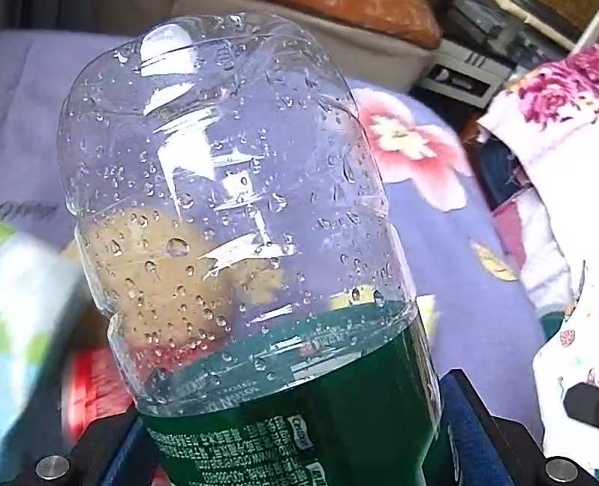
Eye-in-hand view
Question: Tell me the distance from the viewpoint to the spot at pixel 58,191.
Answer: Its depth is about 0.253 metres.

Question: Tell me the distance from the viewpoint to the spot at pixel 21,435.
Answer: Its depth is about 0.136 metres.

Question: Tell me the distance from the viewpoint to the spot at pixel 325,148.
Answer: Its depth is about 0.091 metres.

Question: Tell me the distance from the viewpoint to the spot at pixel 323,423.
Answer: Its depth is about 0.075 metres.

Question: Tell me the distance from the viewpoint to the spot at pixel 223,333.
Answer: Its depth is about 0.079 metres.

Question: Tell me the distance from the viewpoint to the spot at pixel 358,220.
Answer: Its depth is about 0.091 metres.

